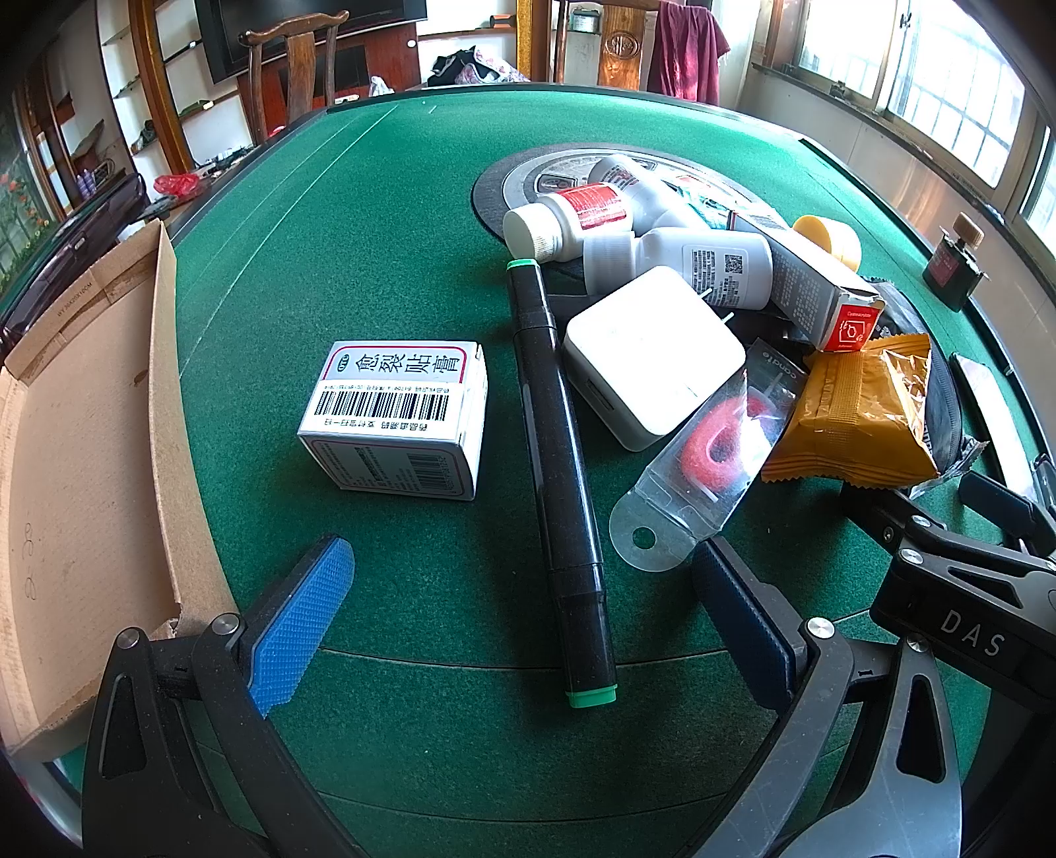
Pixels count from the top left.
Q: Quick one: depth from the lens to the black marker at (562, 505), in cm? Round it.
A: about 10 cm
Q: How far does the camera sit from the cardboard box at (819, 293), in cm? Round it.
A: about 11 cm
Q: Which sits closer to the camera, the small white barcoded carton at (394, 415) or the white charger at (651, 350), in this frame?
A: the small white barcoded carton
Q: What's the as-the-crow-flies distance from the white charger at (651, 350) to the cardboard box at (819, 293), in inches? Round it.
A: about 3 in
